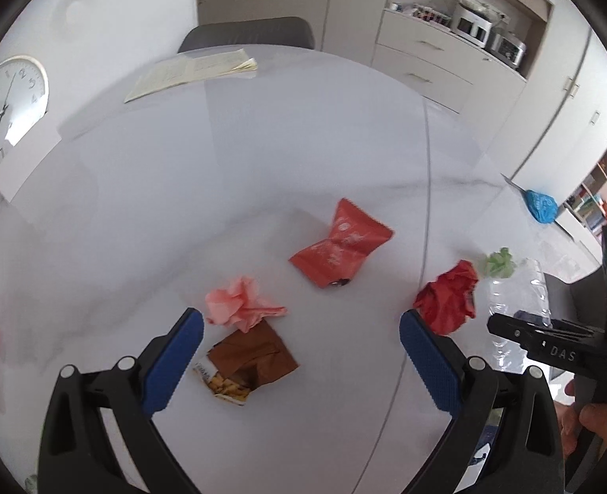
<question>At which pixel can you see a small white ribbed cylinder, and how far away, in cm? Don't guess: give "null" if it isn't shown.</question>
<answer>null</answer>
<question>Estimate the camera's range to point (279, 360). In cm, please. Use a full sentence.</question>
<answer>The distance between the camera and point (279, 360) comes out to 15.1 centimetres.</answer>
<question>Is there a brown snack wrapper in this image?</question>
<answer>Yes.</answer>
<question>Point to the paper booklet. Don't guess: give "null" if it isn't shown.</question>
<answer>(191, 74)</answer>
